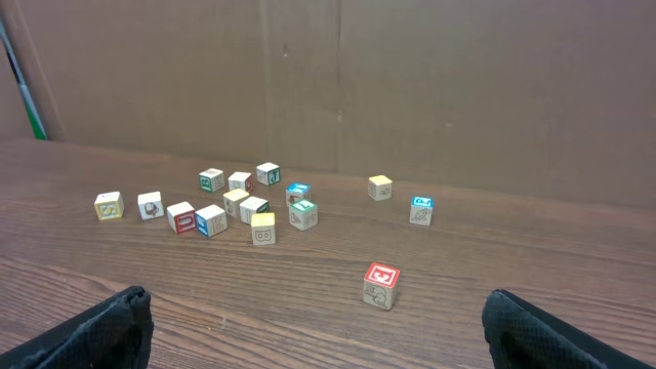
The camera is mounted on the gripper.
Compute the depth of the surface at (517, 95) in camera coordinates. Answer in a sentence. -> Measured from the camera, the surface at (517, 95) is 0.516 metres away.
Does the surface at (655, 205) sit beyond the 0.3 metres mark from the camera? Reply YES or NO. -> YES
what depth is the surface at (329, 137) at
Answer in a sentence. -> Looking through the camera, the surface at (329, 137) is about 0.635 metres away.
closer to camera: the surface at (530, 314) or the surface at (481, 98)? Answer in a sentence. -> Between the surface at (530, 314) and the surface at (481, 98), the one more in the foreground is the surface at (530, 314).
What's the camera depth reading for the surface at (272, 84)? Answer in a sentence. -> The photo places the surface at (272, 84) at a depth of 0.627 metres.
